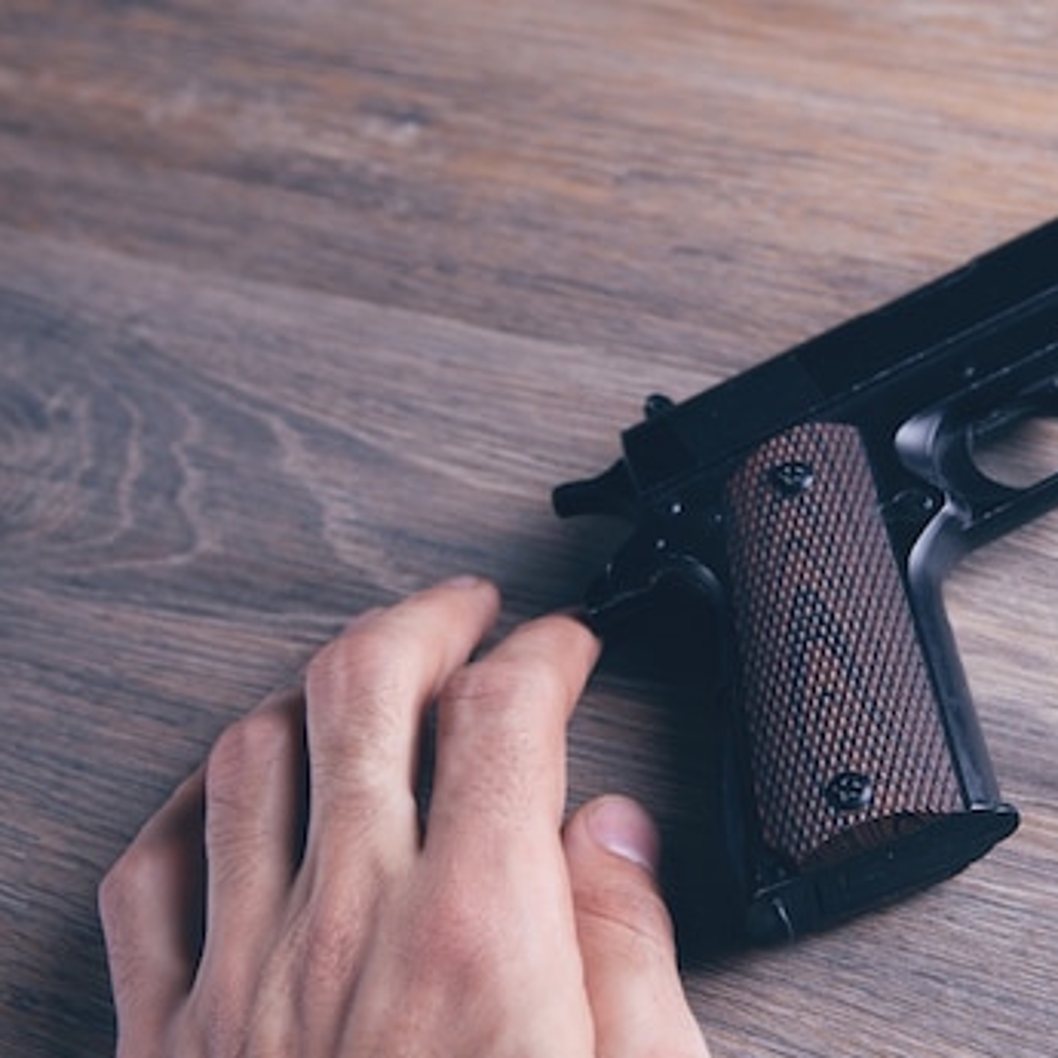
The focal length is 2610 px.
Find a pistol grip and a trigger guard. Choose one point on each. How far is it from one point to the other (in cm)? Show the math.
Pistol grip: at (841, 688), depth ≈ 54.5 cm
Trigger guard: at (995, 495), depth ≈ 59.2 cm
Gap across the image ≈ 5.6 cm
Depth gap = 59.2 − 54.5 = 4.7 cm
Distance = √(gap across the image² + depth gap²) = √(5.6² + 4.7²) = 7.3 cm
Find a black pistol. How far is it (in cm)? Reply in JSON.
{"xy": [909, 495], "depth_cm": 58.4}
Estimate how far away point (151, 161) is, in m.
0.706
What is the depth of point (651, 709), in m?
0.598
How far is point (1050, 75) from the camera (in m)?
0.680
